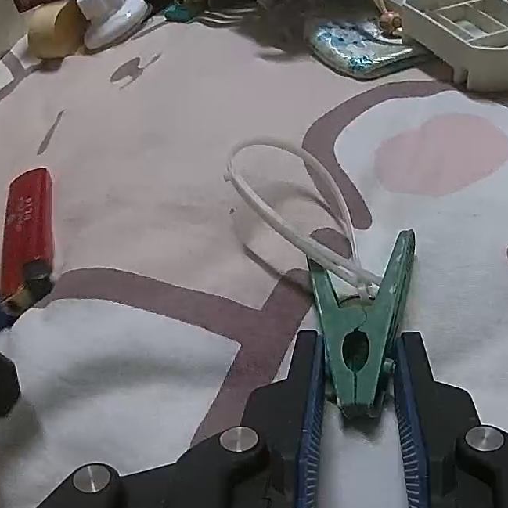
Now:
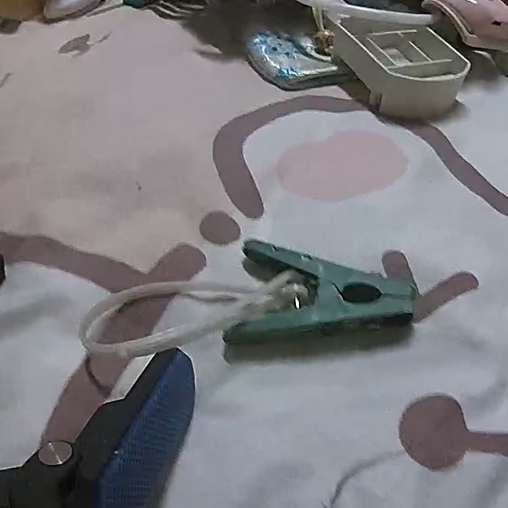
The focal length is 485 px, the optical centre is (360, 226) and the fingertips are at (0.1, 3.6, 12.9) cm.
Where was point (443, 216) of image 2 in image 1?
out of view
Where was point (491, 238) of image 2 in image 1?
out of view
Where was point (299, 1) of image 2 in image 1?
out of view
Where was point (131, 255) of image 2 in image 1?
[238, 289]
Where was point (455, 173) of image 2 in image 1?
out of view
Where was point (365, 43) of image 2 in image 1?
[436, 19]
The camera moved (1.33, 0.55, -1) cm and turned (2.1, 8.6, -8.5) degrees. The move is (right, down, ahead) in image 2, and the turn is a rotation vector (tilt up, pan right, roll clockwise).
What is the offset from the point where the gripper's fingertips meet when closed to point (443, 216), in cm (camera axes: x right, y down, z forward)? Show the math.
Same point in image 1: out of view, so can't triangulate
Depth ≈ 16.4 cm
Right of the camera = (x - centre x) × depth / focal length = (443 - 360) × 16.4 / 485 = 2.8 cm
Down from the camera = (y - centre y) × depth / focal length = (216 - 226) × 16.4 / 485 = -0.3 cm
From the fingertips = (right, down, depth) - fingertips = (2.8, -0.3, 16.4) - (0.1, 3.6, 12.9) = (2.7, -3.9, 3.5) cm
Between the fingers? no
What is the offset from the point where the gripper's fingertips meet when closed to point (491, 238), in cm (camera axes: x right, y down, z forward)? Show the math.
Same point in image 1: out of view, so can't triangulate
Depth ≈ 15.8 cm
Right of the camera = (x - centre x) × depth / focal length = (491 - 360) × 15.8 / 485 = 4.3 cm
Down from the camera = (y - centre y) × depth / focal length = (238 - 226) × 15.8 / 485 = 0.4 cm
From the fingertips = (right, down, depth) - fingertips = (4.3, 0.4, 15.8) - (0.1, 3.6, 12.9) = (4.2, -3.2, 2.9) cm
Between the fingers? no
